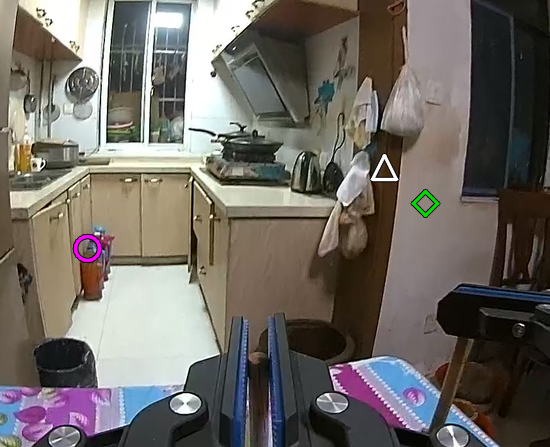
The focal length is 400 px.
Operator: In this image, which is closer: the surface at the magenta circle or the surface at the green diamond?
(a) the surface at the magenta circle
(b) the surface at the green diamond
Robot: (b)
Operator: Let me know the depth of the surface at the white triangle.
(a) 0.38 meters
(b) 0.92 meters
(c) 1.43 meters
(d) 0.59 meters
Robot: (c)
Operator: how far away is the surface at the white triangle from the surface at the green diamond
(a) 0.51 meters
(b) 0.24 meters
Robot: (b)
